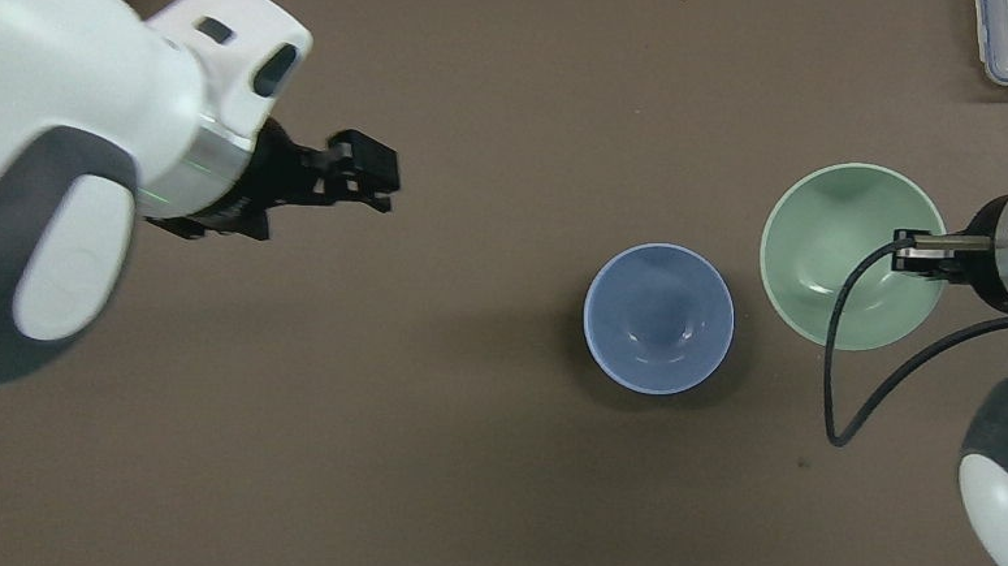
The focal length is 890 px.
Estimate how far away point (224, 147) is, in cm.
45.1
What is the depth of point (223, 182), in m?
0.46
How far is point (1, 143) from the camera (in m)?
0.34
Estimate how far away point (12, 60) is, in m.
0.33
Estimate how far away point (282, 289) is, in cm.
84.9
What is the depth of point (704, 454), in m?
0.84
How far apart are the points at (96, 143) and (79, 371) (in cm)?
58.9
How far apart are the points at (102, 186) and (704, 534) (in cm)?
61.3
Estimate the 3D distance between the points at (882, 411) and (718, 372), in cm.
15.7
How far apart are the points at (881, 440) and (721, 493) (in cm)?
15.9
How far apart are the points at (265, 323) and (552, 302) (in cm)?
27.2
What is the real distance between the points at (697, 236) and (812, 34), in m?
0.23
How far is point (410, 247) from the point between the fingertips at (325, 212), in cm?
21.8
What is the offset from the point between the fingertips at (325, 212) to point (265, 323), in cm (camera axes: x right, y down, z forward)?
-12.9, 9.9, 20.5
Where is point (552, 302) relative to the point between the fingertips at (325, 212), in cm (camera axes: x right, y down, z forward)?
14.3, 8.0, 20.8
